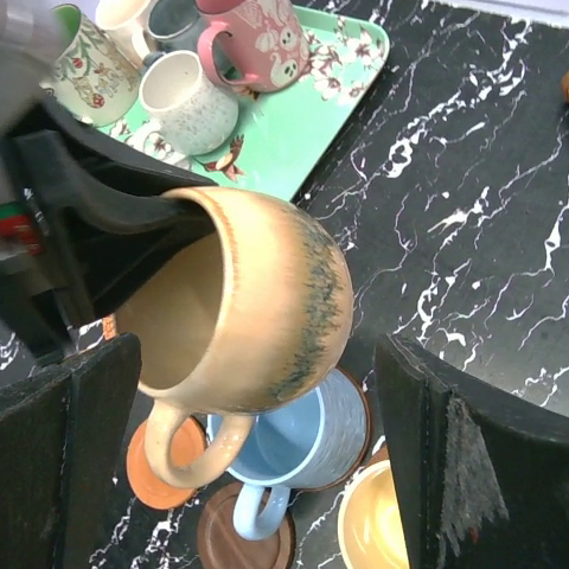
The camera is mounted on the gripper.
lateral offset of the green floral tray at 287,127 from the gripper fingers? Right by 2.1cm
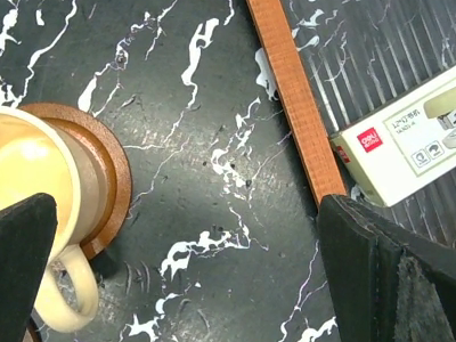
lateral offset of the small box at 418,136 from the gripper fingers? Right by 14.0cm
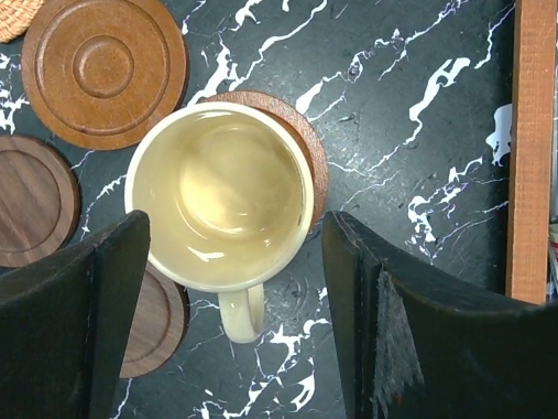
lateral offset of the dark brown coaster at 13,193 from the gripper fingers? Left by 15.5cm
